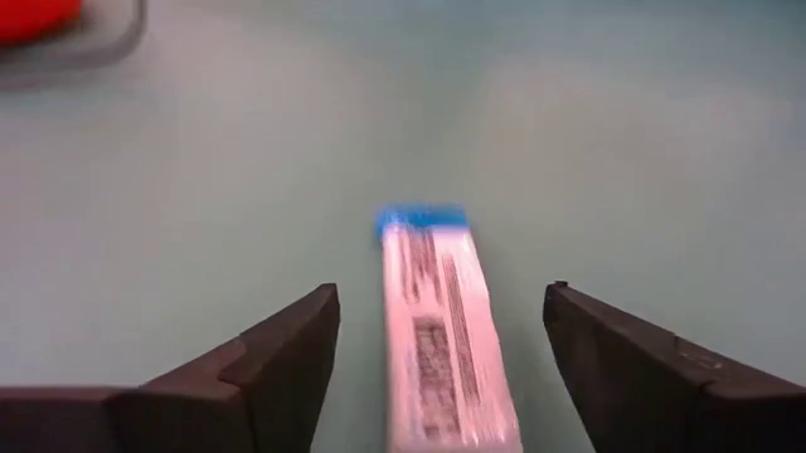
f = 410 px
In your own frame, how far and which ways do you need to move to touch the white-and-blue candy bar at [441, 340]? In centimeters, please.
0.0 cm to the left, 1.1 cm down and 0.1 cm back.

